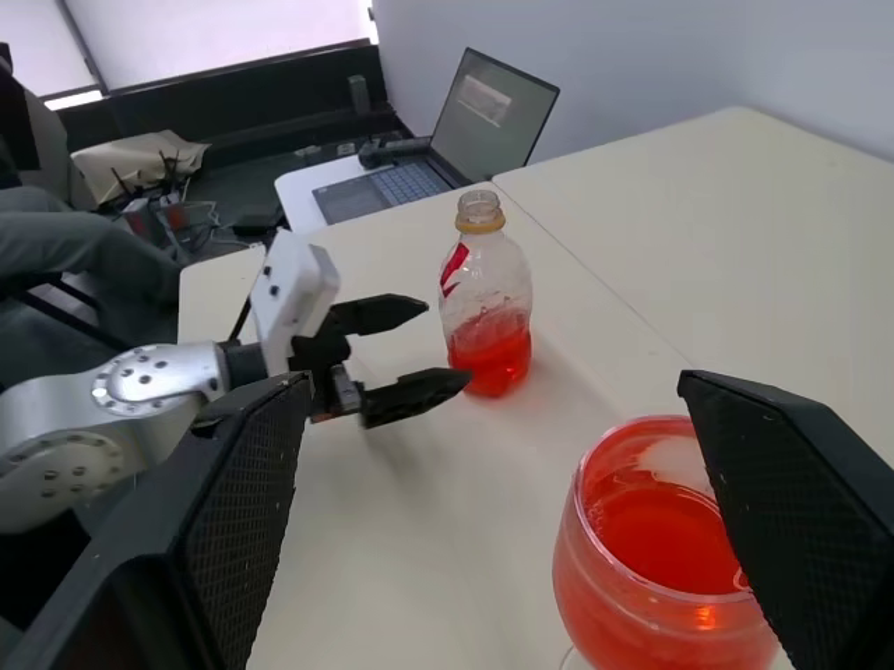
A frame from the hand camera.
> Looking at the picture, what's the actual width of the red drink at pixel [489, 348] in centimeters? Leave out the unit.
6.0
